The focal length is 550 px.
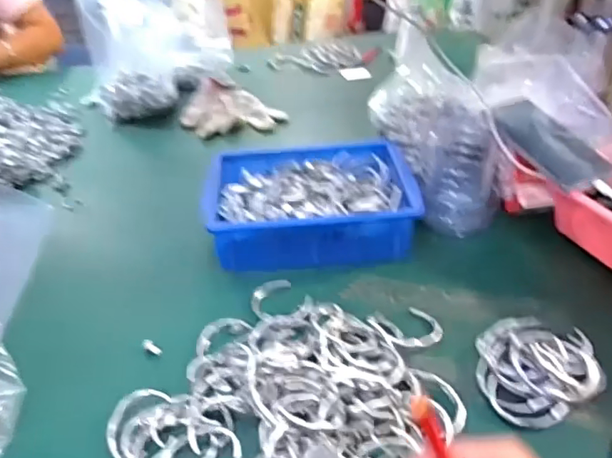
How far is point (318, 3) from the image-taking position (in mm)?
2319

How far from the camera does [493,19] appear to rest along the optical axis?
7.307 ft

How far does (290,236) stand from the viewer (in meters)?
0.600

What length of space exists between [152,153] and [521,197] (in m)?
0.567

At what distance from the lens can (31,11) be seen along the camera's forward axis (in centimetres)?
122.9

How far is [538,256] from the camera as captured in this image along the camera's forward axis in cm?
63.5

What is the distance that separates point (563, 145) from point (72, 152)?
71.6 centimetres

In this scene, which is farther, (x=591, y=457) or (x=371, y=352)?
(x=371, y=352)

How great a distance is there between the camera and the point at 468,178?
678mm

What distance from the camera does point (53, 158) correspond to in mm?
855

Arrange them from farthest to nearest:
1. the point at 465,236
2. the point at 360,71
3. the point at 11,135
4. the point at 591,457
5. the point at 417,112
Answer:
the point at 360,71 → the point at 11,135 → the point at 417,112 → the point at 465,236 → the point at 591,457

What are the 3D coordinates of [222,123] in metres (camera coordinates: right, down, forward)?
(-0.140, -0.176, 0.913)

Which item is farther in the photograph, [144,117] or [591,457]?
[144,117]

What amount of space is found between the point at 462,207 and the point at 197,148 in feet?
1.472

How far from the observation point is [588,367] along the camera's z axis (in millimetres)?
465

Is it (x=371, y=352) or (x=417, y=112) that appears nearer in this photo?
(x=371, y=352)

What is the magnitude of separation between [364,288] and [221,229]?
170mm

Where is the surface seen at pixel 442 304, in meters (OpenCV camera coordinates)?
(0.144, 0.080, 0.575)

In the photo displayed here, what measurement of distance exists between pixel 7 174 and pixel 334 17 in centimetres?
186.6

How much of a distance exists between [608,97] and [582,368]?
43.5 centimetres

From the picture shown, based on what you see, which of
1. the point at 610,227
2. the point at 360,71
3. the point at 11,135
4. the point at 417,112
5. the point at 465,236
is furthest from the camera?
the point at 360,71

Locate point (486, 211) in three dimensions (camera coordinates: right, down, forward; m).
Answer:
(0.220, -0.022, 0.673)

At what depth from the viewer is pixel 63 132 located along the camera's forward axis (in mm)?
923
